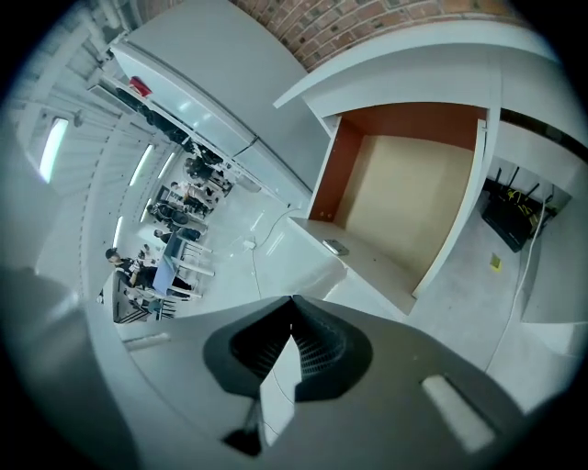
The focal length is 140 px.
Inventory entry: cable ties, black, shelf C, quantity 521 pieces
- Say whether the open drawer at (410, 207) sits closer to the lens than point (190, 199) does.
= Yes.
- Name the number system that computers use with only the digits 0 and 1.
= Binary
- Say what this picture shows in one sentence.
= A wide-angle view from a gripper shows an open, empty drawer in a white piece of furniture, with a busy room in the background.
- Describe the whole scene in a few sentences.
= A gripper with dark jaws points toward a white piece of furniture whose drawer is pulled open, showing an empty interior with a pale base and reddish-brown sides. To the right, a black device with several antennas sits near a cable, and a brick wall is visible at the top. On the left, a bright room with ceiling lights holds people, chairs and assorted equipment.
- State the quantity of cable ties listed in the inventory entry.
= 521 pieces
- Work out how far point (179, 265) is from the camera's viewpoint. Use meters. Round it. Just the number.
= 1.5
- What's the spatial distance between point (179, 265) and the open drawer at (410, 207) in meters? Round it. Just the number.
= 2.2
